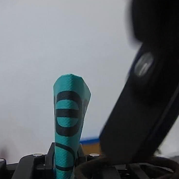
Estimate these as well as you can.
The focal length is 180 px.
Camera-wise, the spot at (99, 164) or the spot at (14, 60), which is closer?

spot at (99, 164)

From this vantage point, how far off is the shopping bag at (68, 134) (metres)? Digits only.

0.098

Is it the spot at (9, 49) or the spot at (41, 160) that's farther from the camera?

spot at (9, 49)

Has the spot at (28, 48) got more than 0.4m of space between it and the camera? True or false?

True

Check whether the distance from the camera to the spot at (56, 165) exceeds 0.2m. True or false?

False

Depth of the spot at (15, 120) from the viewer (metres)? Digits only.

0.898

